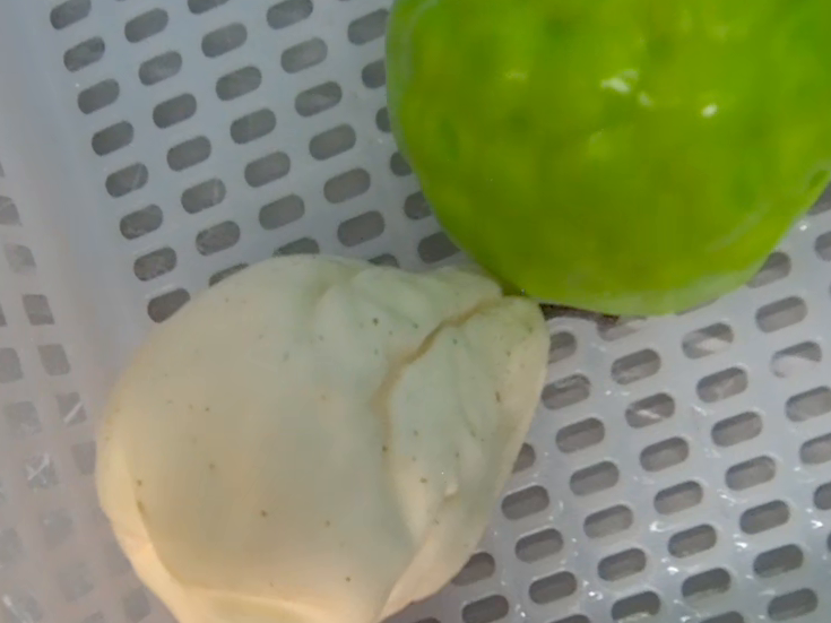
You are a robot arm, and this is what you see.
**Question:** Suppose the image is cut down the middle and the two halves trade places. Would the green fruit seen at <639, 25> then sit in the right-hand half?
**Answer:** no

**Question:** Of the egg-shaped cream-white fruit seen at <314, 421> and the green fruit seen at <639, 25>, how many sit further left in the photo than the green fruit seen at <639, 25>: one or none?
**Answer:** one

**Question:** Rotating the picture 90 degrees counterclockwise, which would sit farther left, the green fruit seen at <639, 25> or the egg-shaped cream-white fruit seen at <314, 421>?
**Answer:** the green fruit

